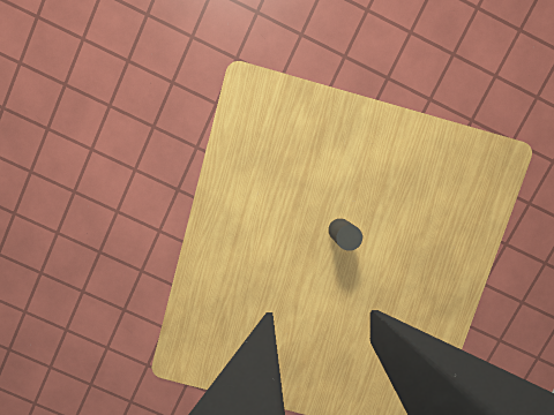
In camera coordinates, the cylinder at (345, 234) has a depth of 364 millimeters.
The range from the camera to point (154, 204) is 401 millimeters.
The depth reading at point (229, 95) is 387 millimeters.
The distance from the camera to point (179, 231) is 406 millimeters.
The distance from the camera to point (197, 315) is 416 millimeters.
